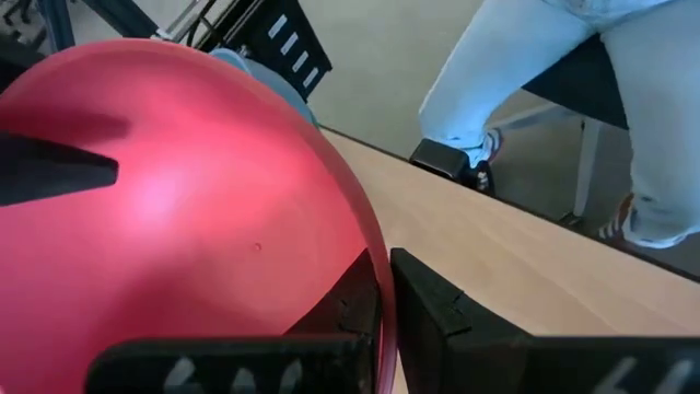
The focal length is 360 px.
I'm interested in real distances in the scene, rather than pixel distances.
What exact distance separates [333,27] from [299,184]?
1.747 meters

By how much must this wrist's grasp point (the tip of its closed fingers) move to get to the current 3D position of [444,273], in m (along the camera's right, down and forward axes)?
(0.060, 0.036, 0.161)

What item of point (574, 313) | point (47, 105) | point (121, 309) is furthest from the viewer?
point (574, 313)

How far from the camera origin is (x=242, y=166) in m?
0.140

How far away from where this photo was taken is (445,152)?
0.307 metres

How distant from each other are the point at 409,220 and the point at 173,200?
0.637ft

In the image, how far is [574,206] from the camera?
958mm

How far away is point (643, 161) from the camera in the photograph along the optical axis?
0.575 m

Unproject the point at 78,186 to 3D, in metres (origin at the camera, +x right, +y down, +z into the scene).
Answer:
(-0.096, -0.005, 0.123)

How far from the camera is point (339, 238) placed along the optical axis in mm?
131

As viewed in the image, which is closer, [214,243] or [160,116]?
[160,116]

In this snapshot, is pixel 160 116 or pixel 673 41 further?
pixel 673 41

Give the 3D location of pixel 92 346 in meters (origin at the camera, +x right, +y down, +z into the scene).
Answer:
(-0.108, 0.060, 0.145)

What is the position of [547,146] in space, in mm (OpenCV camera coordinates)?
(601, -170, 1089)

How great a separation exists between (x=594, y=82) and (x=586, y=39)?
80mm

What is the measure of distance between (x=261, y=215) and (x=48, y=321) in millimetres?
93

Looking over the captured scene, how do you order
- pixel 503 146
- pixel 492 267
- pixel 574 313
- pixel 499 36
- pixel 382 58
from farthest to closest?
pixel 382 58 → pixel 503 146 → pixel 499 36 → pixel 492 267 → pixel 574 313

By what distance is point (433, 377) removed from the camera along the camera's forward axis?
64 mm

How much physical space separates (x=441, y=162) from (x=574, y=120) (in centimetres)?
101.9

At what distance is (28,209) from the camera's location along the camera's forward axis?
0.132 meters

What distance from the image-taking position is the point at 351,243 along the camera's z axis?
0.416ft

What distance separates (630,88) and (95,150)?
73.2 cm

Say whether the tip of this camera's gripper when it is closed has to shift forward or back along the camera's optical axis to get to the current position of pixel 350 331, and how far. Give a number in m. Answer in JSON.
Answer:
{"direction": "back", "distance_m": 0.050}

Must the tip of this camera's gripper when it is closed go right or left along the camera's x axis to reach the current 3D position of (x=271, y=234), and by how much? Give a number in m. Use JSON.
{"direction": "left", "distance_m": 0.044}

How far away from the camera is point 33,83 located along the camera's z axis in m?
0.112

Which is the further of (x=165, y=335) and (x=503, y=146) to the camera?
(x=503, y=146)

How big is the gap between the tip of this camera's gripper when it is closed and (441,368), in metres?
0.051
